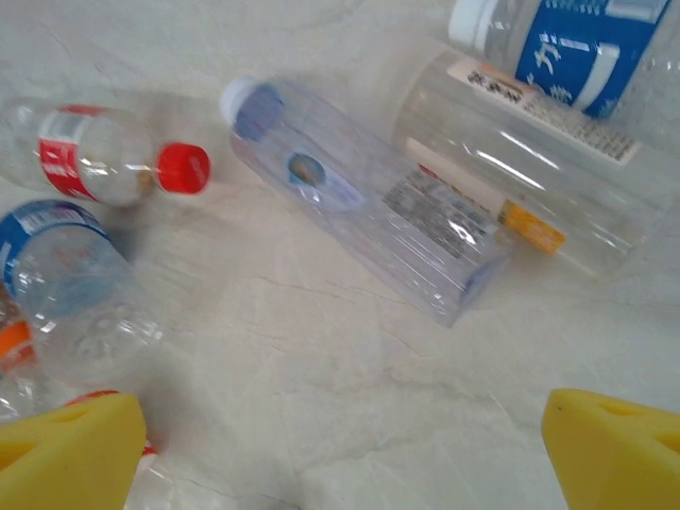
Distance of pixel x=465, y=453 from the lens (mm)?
198 mm
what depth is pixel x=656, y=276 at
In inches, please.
7.6 in
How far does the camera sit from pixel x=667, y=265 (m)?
0.193 m
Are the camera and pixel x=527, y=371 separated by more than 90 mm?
Yes
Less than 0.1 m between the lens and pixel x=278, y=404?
No
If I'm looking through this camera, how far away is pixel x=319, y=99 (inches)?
8.7 in
